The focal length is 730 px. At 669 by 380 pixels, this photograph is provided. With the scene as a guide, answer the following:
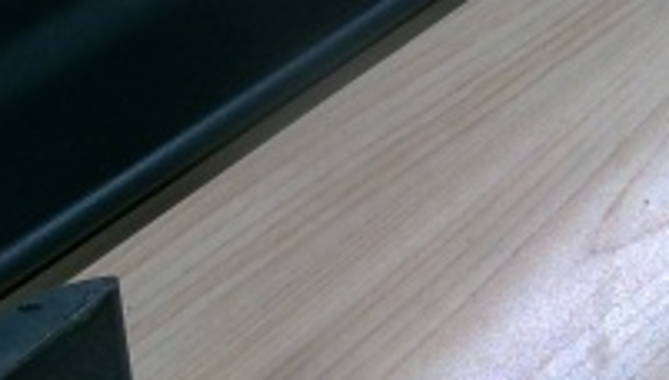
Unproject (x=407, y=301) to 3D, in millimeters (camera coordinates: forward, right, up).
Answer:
(187, 19, -29)

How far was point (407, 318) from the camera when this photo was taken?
0.605ft

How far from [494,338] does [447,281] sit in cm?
2.1

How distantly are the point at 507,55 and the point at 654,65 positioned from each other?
47 millimetres

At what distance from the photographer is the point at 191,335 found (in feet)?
0.65

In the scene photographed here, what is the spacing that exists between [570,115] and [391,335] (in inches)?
3.52

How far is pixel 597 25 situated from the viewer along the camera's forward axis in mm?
240

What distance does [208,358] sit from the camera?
0.631 ft

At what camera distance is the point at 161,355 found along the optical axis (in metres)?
0.20

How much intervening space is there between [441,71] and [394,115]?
2.3 cm

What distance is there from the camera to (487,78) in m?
0.24

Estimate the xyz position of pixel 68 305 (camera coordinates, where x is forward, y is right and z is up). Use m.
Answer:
(0.083, -0.029, -0.013)

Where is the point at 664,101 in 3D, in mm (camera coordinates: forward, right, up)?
(211, 98, 26)

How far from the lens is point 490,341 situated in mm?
173

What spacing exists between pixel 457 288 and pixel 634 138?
0.07 m

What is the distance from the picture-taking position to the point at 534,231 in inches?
7.52

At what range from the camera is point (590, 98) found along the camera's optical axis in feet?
0.72
